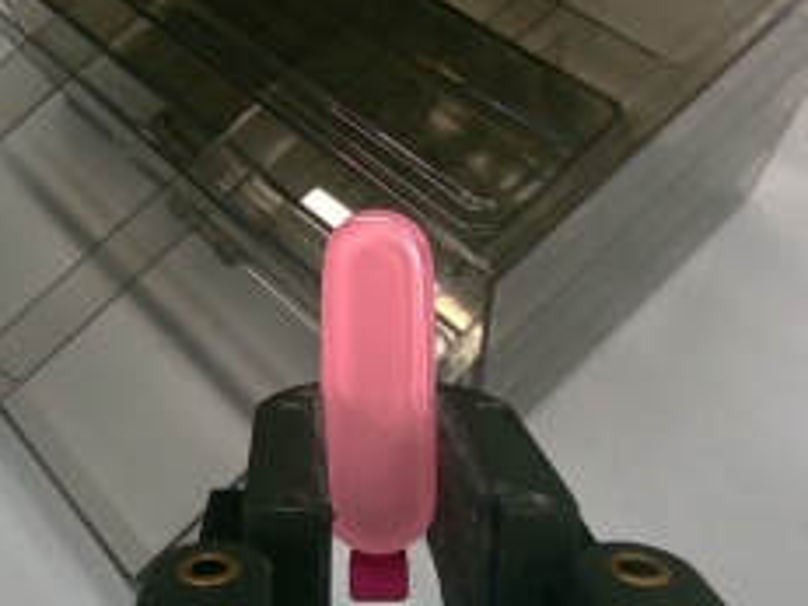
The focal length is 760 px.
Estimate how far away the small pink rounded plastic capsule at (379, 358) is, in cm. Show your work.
True span ≈ 4.6 cm
Opposite edges: (379, 211), (379, 597)
Span in pixels = 597 − 211 = 386 px
Distance from the camera = focal length × true span / span in pixels = 760 × 4.6 / 386 = 9.1 cm
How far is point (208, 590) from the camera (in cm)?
6.8
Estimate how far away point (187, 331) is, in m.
0.267
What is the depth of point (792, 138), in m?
0.256
